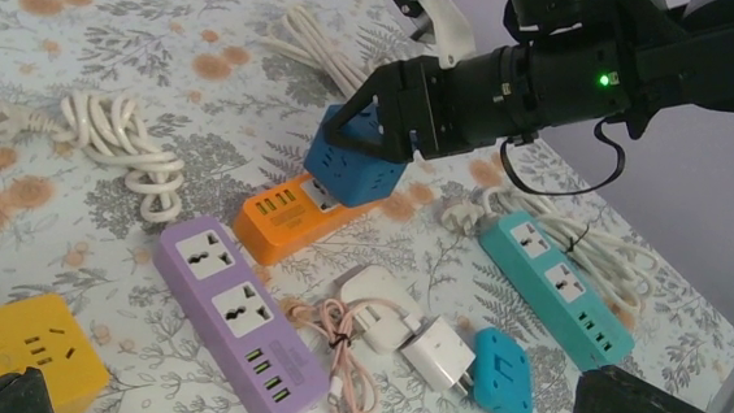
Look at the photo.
Question: Set the gripper width for the plug near (x=435, y=351): how wide is it? I need it in inches.
Answer: 1.9 in

